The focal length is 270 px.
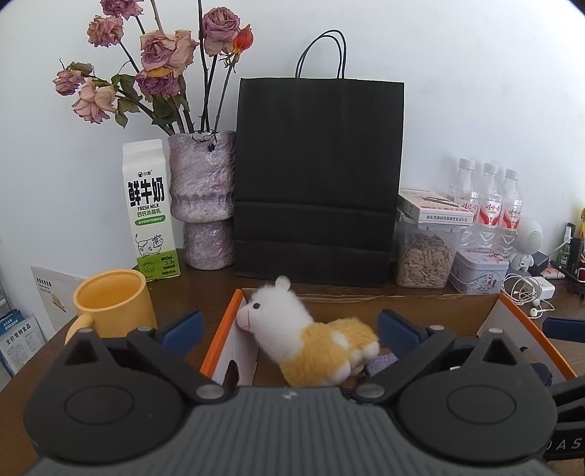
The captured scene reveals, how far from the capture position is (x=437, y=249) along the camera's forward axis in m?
0.403

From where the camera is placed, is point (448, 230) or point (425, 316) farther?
point (448, 230)

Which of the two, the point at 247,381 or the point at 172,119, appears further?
the point at 172,119

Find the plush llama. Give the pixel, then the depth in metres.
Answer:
(313, 340), 0.214 metres

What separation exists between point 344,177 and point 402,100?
0.146 m

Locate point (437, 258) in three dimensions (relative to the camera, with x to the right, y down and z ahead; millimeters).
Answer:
(239, 23, 402)

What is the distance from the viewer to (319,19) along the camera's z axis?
1.269 feet

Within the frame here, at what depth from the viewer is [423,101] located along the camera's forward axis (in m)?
0.419

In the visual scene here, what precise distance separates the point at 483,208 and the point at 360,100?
0.315 metres

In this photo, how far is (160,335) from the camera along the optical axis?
95 millimetres

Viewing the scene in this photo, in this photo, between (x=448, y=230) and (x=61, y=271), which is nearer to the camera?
(x=448, y=230)

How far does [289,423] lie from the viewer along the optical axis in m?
0.049

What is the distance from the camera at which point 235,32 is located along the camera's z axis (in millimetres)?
272

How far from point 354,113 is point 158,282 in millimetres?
412

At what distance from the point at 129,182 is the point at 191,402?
0.397 metres

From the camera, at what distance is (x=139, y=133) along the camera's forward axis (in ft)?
1.660

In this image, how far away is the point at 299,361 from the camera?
0.670ft

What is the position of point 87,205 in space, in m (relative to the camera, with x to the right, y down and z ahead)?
(-0.552, -0.107, 0.588)

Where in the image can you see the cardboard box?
[402, 311]
